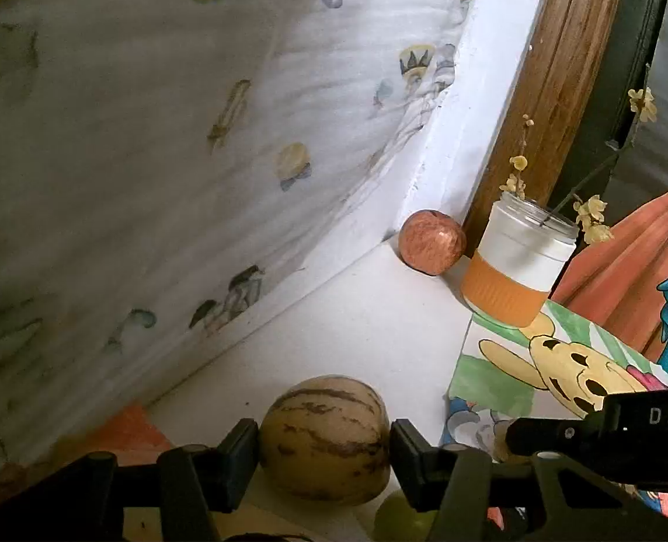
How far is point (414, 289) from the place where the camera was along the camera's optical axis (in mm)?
380

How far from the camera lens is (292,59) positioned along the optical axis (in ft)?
0.447

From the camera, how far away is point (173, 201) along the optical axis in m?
0.101

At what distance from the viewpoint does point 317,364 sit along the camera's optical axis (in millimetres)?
239

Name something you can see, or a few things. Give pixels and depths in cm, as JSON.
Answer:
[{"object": "white counter", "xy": [365, 323], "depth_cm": 29.7}, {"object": "patterned cloth", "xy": [114, 165], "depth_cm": 7.4}, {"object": "flower jar", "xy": [518, 265], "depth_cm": 34.8}, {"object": "striped melon", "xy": [323, 455], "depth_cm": 12.4}, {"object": "red apple", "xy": [432, 241], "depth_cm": 40.3}]

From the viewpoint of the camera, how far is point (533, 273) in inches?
13.60

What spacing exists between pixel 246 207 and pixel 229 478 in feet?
0.290

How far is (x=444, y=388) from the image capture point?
0.842 ft

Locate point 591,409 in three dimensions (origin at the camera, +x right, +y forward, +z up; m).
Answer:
(0.208, 0.289, -0.104)

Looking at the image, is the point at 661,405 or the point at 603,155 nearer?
the point at 661,405

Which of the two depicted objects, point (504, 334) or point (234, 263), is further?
point (504, 334)

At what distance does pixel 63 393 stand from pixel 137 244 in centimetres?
4.2

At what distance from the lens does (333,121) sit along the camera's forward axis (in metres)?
0.168

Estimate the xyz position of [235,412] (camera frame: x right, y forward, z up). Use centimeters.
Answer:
(-4.4, 18.4, -6.3)

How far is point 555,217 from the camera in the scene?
342 millimetres

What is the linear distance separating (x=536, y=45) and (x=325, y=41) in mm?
355

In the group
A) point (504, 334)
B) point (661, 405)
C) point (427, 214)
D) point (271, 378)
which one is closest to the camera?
point (661, 405)

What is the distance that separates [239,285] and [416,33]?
0.140m
